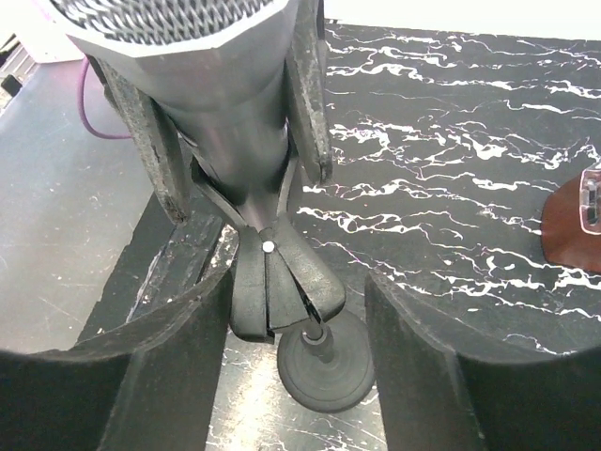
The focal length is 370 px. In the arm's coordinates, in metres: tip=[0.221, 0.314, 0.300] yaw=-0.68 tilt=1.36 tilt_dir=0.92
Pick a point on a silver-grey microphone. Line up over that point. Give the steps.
Silver-grey microphone: pixel (208, 58)
Spot straight below the gripper: (329, 372)
Error right in the picture ≈ -0.006 m
Error up in the picture ≈ 0.008 m
Picture right, in the arm's axes = (cos(yaw), sin(yaw)) = (cos(-0.68), sin(-0.68)) = (0.778, -0.629)
Picture up, in the arm's axes = (-sin(yaw), cos(yaw)) = (0.629, 0.778)
Move = error right × picture right + error up × picture up = -0.006 × (0.778, -0.629) + 0.008 × (0.629, 0.778) = (0.000, 0.010) m
New position = tip + move = (0.221, 0.314) + (0.000, 0.010) = (0.221, 0.324) m
Length of the move = √(0.000² + 0.010²) = 0.010 m
Lined up before moving (within 0.02 m)? 0.010 < 0.02, so yes
